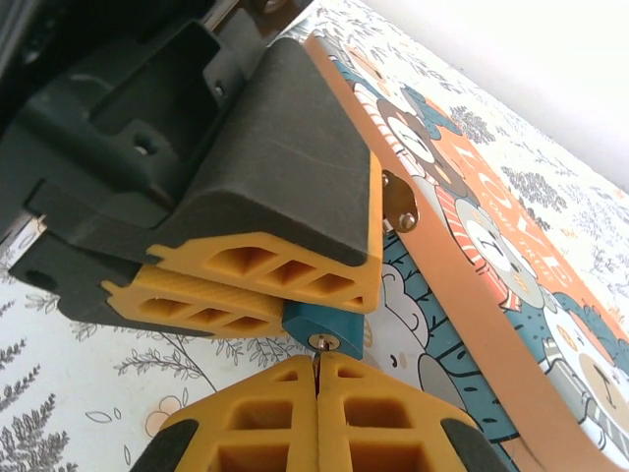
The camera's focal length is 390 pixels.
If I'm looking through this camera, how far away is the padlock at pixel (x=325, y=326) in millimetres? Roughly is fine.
It's about 95 mm away.

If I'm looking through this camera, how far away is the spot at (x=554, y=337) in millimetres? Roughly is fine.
It's about 113 mm away.

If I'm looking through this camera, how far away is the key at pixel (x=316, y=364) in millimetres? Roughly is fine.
It's about 86 mm away.

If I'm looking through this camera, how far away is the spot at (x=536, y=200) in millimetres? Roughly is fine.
It's about 363 mm away.

